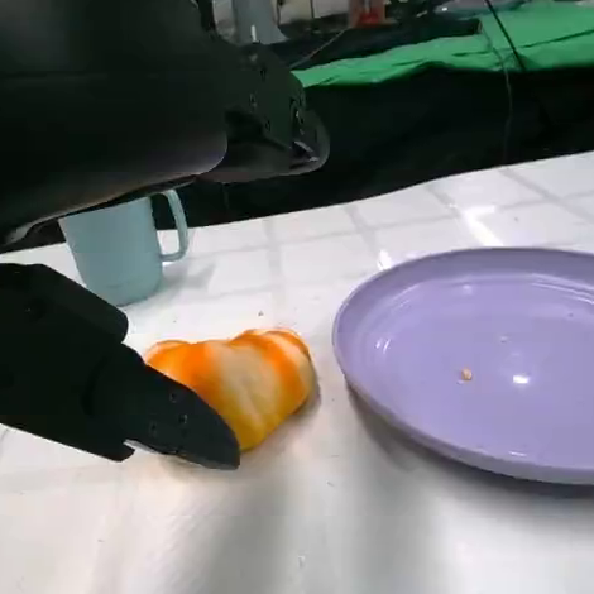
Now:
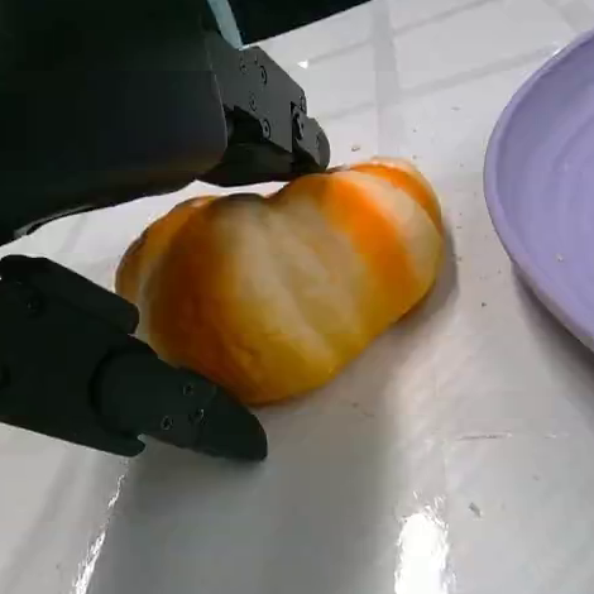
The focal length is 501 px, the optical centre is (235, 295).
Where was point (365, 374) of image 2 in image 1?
[275, 432]
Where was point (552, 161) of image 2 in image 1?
[362, 332]
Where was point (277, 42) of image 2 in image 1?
[199, 232]
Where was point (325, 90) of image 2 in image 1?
[237, 272]
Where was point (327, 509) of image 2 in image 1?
[261, 491]
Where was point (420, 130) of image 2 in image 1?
[298, 308]
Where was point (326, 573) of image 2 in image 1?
[263, 516]
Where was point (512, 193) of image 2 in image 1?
[344, 346]
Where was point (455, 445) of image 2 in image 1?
[320, 459]
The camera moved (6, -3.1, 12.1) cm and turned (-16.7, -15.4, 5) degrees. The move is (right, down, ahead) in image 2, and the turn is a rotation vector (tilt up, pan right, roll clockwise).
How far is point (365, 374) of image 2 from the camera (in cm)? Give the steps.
Same point in image 1: (275, 432)
Lens distortion: small
Corrected for the turn = (275, 432) rotated by (16.7, 15.4, -5) degrees = (420, 276)
Parallax in y = 276 − 374 = -98 px
Pixels from centre = 276 − 295 = -19 px
Depth = (focal length × move down − pixels from centre × move ahead) ÷ parallax = (501 × (-3.1) − (-19) × 12.1) ÷ (-98) = (-1553.1 − (-229.9)) ÷ (-98) = -1323.2 ÷ (-98) = 13.5 cm
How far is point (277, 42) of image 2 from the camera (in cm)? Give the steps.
Same point in image 1: (199, 232)
Lens distortion: small
Corrected for the turn = (199, 232) rotated by (16.7, 15.4, -5) degrees = (326, 68)
Parallax in x = 326 − 277 = 49 px
Pixels from centre = 326 − 235 = 91 px
Depth = (focal length × move right − pixels from centre × move ahead) ÷ parallax = (501 × 6 − 91 × 12.1) ÷ 49 = (3006 − 1101.1) ÷ 49 = 1904.9 ÷ 49 = 38.9 cm
